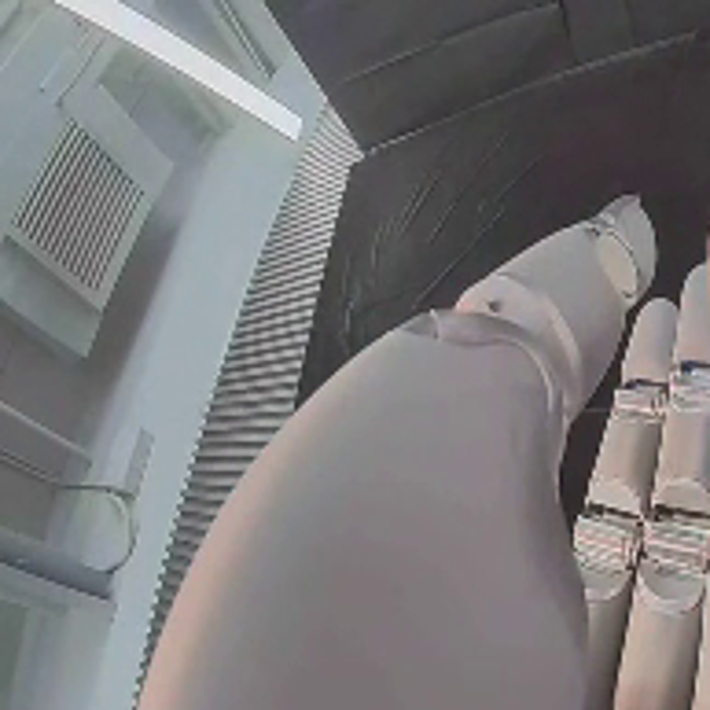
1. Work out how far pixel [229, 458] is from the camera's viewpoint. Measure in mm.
1333 mm, roughly.
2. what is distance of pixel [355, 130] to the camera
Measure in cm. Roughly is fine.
The depth is 144 cm.
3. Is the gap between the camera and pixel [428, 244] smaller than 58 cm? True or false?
false
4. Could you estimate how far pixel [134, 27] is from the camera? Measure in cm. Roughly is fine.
It's roughly 141 cm from the lens.
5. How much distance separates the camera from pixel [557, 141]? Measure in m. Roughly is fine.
Somewhere near 1.01 m.
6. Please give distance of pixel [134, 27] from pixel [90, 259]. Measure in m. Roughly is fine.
approx 0.70 m
